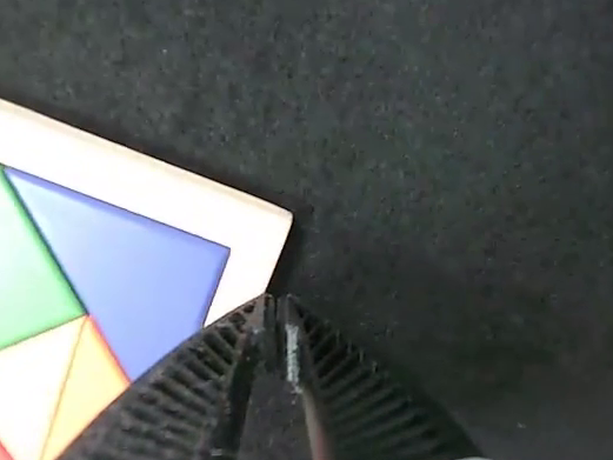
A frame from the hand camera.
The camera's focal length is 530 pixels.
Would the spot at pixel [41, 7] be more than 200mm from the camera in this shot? no
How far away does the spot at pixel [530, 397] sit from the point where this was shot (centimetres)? Estimated at 13.5cm.
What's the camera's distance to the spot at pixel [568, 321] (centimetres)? It's roughly 13.0cm from the lens.
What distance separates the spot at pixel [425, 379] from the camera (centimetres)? The camera is 13.3cm from the spot at pixel [425, 379].
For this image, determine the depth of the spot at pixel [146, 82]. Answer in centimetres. It's 11.3cm away.
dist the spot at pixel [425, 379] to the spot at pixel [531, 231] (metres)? It's about 0.044m.
